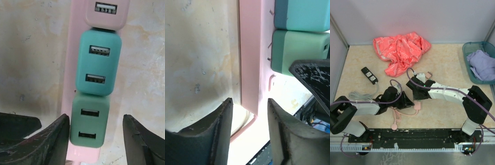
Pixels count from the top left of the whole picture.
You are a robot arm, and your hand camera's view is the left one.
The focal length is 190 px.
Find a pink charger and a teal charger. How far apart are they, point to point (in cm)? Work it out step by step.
Pink charger: pixel (106, 6), depth: about 11.0 cm
Teal charger: pixel (98, 63), depth: about 11.9 cm
Difference across the image: about 3.2 cm
Depth difference = 11.9 - 11.0 = 0.9 cm
Straight-line distance = sqrt(difference across the image^2 + depth difference^2) = sqrt(3.2^2 + 0.9^2) = 3.3 cm
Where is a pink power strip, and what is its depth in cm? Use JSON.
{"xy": [72, 50], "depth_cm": 16.5}
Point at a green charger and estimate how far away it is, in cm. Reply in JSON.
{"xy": [88, 122], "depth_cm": 13.3}
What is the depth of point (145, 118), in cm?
21.1
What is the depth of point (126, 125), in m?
0.128
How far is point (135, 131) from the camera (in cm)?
10.5
